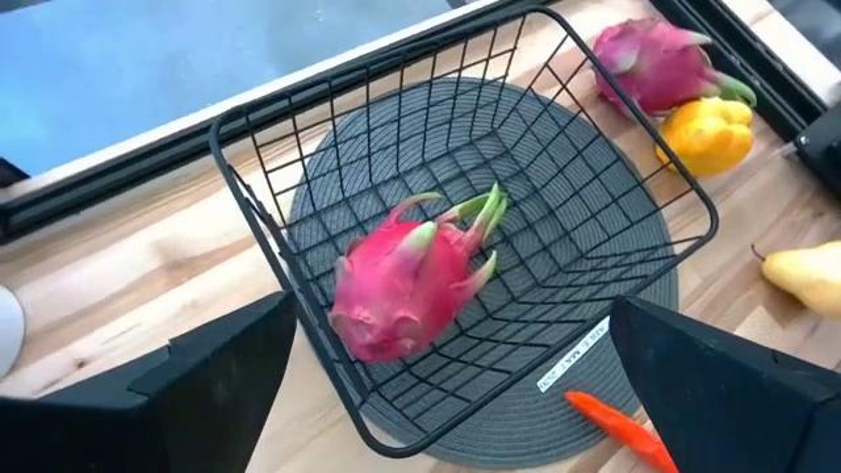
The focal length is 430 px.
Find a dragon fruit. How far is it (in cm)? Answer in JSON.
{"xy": [409, 284], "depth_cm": 27.6}
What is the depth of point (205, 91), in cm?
145.4
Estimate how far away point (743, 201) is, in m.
0.476
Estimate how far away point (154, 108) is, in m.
1.399
